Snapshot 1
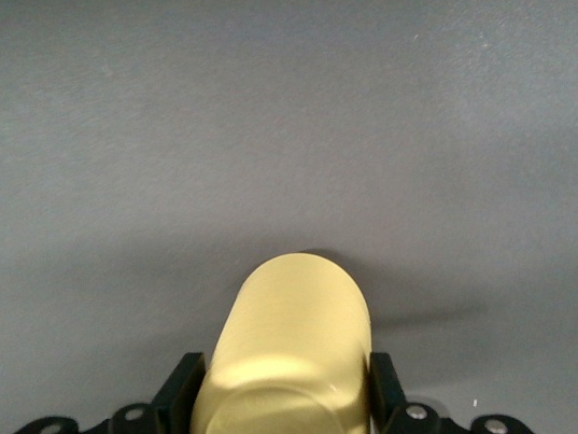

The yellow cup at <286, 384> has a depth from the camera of 11.6 centimetres.
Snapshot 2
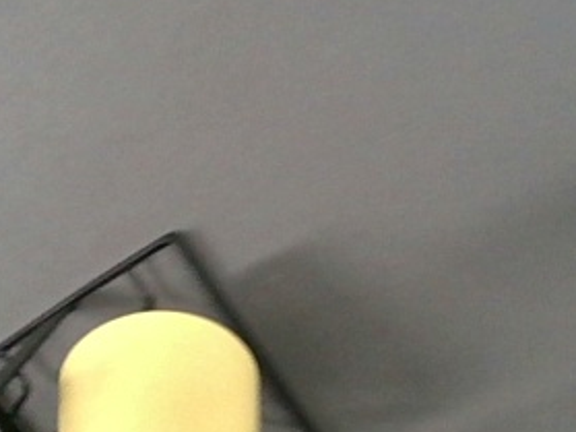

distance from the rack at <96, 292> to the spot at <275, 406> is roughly 10.2 centimetres
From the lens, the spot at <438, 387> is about 37.7 centimetres away.
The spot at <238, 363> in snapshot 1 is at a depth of 12.3 centimetres.
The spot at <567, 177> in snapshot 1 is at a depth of 18.9 centimetres.
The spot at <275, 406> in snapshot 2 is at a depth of 38.3 centimetres.
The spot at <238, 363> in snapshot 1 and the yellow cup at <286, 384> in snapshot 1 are 1.7 centimetres apart.
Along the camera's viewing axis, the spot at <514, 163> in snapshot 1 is 19.0 centimetres out.
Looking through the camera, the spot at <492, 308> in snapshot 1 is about 20.3 centimetres away.
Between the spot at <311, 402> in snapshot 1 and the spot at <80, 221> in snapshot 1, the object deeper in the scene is the spot at <80, 221> in snapshot 1.
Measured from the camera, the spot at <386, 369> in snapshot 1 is 13.7 centimetres away.
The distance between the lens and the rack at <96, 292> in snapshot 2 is 37.2 centimetres.
